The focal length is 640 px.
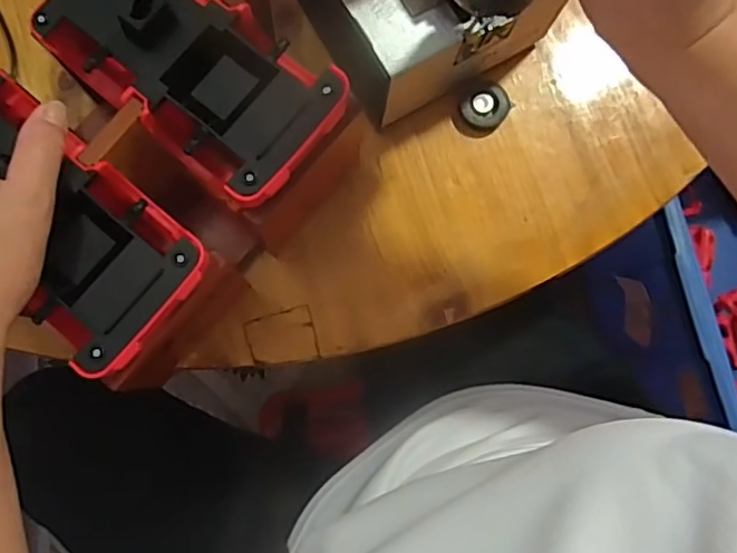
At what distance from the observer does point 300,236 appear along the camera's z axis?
398 millimetres

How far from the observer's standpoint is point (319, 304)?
0.395 meters

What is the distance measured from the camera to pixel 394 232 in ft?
1.324

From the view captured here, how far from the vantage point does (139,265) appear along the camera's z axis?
281 mm

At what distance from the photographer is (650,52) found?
0.787ft

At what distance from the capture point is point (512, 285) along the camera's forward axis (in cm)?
40.1

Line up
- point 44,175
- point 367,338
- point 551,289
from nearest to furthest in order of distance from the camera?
point 44,175, point 367,338, point 551,289

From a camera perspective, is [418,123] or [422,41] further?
[418,123]

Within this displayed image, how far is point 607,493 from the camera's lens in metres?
0.214

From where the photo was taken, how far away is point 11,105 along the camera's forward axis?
306mm

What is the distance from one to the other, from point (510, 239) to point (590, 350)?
91.0 centimetres

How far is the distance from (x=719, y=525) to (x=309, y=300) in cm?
25.1

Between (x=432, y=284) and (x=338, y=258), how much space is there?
0.060m

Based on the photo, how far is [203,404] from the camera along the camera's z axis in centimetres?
109.5

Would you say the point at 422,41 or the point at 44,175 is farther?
the point at 422,41

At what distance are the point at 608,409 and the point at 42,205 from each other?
342 millimetres

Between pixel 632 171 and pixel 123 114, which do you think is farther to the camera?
pixel 632 171

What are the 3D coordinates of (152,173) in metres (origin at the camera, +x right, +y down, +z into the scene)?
(-0.125, -0.059, 0.354)

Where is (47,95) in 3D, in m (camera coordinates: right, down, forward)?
(-0.211, -0.119, 0.396)

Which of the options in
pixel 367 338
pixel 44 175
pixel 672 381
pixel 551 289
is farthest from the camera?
pixel 551 289

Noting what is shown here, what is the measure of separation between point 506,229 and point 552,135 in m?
0.069

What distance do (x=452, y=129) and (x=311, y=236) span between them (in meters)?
0.114

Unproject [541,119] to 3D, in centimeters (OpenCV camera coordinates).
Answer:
(10.9, -10.1, 41.6)
